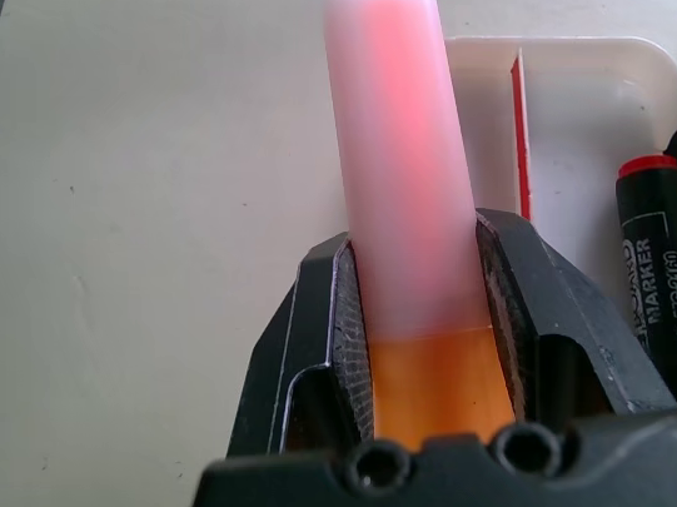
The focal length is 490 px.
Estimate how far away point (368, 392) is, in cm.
8.3
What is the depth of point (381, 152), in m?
0.093
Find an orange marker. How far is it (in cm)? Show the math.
Position in the image: (438, 376)
Edges: (348, 212), (471, 196)
Span in pixels = √((471 - 348)² + (212 - 196)²) = 124 px
True span ≈ 2.4 cm
Distance from the camera = focal length · true span / span in pixels = 490 · 2.4 / 124 = 9.5 cm
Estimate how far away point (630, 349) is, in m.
0.060
